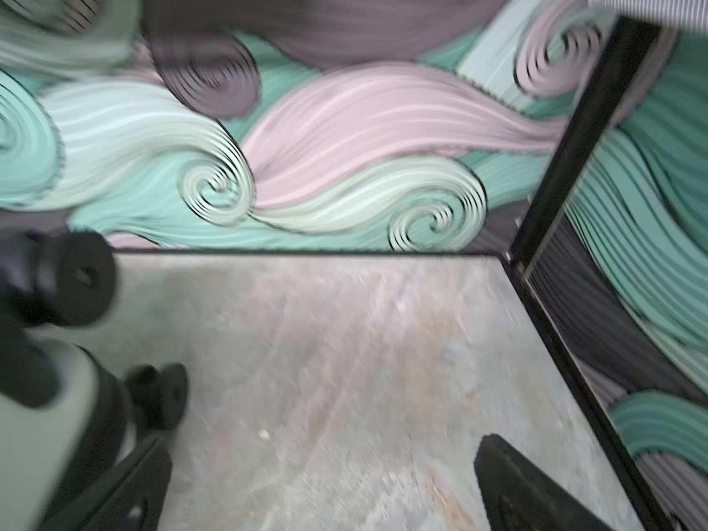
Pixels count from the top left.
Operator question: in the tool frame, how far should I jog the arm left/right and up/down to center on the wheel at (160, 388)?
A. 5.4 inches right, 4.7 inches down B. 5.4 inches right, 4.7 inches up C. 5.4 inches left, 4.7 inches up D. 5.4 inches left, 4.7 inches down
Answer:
D
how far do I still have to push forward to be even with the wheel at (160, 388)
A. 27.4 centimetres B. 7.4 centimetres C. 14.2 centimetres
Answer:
C
